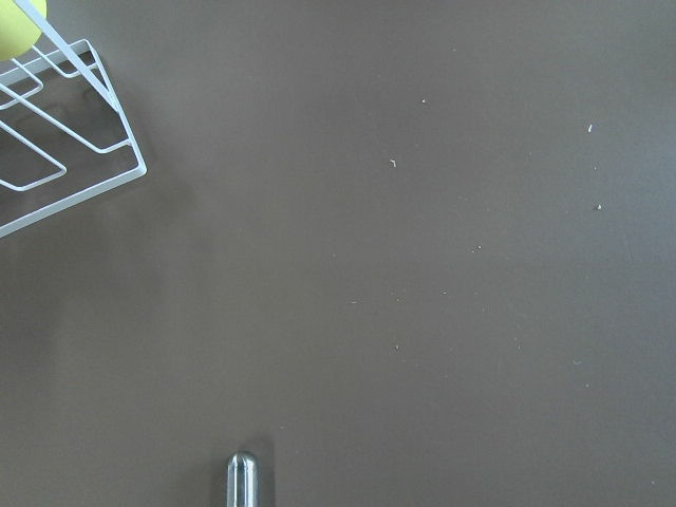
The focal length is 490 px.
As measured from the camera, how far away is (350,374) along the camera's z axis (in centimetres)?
39.0

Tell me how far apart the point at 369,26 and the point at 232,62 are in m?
0.127

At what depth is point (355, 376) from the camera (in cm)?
39.0

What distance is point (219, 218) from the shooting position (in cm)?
41.2

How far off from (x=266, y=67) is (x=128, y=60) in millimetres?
124

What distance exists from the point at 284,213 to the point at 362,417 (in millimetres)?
177

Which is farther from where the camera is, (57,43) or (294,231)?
(294,231)

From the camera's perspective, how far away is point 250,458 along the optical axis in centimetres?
36.3

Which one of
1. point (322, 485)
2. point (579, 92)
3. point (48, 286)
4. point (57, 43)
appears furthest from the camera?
point (579, 92)

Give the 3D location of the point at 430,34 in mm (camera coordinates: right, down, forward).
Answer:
(83, -202, 446)

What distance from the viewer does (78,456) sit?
37.6 centimetres

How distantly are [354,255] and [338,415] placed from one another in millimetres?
129

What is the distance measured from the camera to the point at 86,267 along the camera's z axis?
40.3cm

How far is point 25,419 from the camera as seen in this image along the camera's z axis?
38.1cm

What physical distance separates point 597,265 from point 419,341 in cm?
16.2

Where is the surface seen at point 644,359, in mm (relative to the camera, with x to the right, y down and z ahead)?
(247, 83, 395)

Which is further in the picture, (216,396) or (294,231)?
(294,231)

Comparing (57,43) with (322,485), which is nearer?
(57,43)

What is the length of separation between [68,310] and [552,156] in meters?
0.426

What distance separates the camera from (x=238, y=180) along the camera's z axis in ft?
1.374

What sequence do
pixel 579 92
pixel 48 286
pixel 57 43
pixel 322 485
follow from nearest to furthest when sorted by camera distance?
pixel 57 43 < pixel 322 485 < pixel 48 286 < pixel 579 92

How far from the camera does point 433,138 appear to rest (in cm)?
42.8

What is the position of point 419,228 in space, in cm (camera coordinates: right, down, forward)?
(6.8, -2.3, 41.3)
